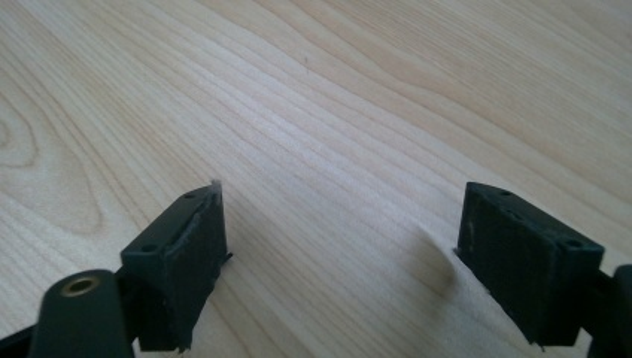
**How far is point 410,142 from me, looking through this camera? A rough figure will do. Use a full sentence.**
The estimated depth of point 410,142 from the camera is 13 cm.

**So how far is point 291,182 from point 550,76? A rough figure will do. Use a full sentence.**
The distance of point 291,182 from point 550,76 is about 14 cm.

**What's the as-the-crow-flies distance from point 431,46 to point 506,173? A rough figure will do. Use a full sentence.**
The distance from point 431,46 to point 506,173 is 7 cm.

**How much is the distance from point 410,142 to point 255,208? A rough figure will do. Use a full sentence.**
The distance separating point 410,142 and point 255,208 is roughly 7 cm.

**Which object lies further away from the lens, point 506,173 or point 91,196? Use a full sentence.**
Of point 506,173 and point 91,196, the one with the larger depth is point 506,173.

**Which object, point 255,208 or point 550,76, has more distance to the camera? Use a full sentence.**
Comparing how far point 255,208 and point 550,76 are from the camera, the farther is point 550,76.

